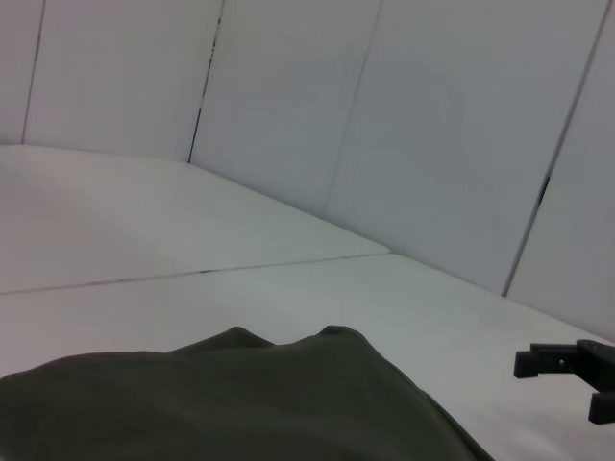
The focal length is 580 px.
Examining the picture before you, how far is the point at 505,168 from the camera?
2.895ft

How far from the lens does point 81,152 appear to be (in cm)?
108.2

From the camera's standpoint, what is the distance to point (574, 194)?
0.826 m

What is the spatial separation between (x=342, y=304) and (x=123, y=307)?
10.06 inches

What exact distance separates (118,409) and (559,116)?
2.402 ft

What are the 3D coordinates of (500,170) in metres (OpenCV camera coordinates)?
(0.300, -0.096, 0.888)

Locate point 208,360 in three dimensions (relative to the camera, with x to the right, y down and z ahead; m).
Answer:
(-0.066, 0.091, 0.418)

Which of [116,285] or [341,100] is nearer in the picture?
[116,285]

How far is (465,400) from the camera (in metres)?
0.503

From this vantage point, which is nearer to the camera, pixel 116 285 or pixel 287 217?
pixel 116 285

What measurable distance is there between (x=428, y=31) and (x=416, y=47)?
0.030 m

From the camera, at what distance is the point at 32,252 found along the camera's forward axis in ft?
1.851

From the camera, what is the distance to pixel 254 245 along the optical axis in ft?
2.609

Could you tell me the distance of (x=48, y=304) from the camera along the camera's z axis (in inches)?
18.45

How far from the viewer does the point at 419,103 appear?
0.963 meters

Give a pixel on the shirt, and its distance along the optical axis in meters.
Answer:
(231, 399), 0.381 meters

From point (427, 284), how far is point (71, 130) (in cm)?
67.2

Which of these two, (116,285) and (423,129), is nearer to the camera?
(116,285)
